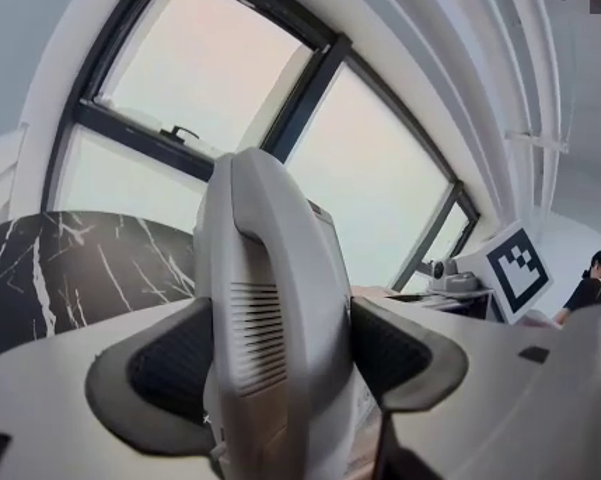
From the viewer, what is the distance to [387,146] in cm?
124.1

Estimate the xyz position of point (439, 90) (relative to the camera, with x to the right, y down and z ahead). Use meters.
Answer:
(0.736, -0.726, 0.807)

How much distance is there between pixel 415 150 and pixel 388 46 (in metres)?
0.855

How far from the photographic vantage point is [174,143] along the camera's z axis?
74.5 centimetres

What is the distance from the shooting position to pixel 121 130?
0.611m

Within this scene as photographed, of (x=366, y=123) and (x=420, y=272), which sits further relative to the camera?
(x=420, y=272)

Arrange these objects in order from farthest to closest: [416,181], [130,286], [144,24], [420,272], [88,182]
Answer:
[420,272] > [416,181] > [88,182] > [144,24] > [130,286]

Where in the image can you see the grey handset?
[273, 301]

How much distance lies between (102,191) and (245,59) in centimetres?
91.0

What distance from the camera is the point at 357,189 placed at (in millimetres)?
1295

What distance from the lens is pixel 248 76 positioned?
2.475 feet

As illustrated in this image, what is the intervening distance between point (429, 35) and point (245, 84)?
93.2cm

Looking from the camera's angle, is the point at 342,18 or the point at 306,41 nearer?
the point at 342,18

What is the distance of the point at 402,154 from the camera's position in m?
1.330

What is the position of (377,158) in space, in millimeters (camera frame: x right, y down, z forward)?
(505, -507, 1253)

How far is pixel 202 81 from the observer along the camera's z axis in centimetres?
69.5

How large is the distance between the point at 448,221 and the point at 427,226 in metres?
0.364

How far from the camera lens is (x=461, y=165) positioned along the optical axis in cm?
142.0
